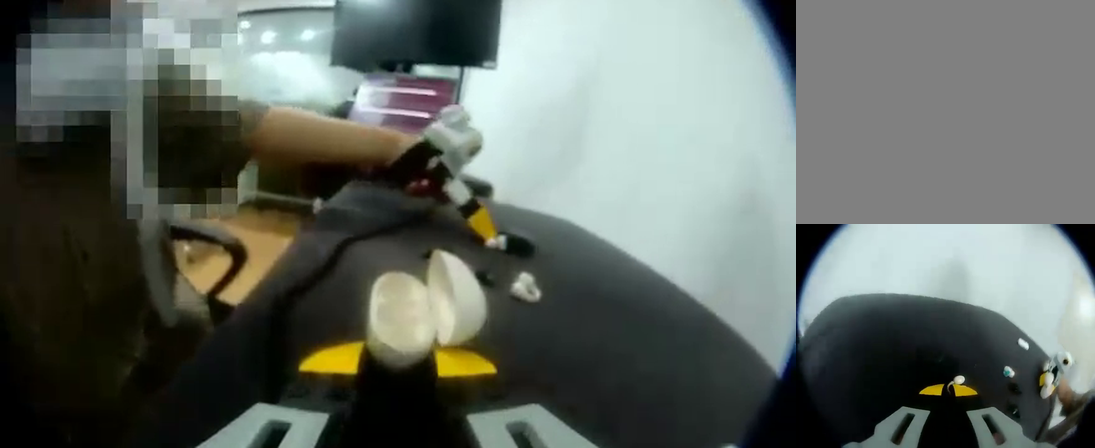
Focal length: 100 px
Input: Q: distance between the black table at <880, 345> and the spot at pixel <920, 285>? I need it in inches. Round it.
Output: 16
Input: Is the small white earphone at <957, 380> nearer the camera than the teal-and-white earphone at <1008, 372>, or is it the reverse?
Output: small white earphone
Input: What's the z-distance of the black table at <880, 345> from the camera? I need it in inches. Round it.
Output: 5
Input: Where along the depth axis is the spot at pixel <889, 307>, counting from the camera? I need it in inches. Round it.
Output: 9
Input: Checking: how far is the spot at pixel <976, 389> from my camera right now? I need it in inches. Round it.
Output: 5
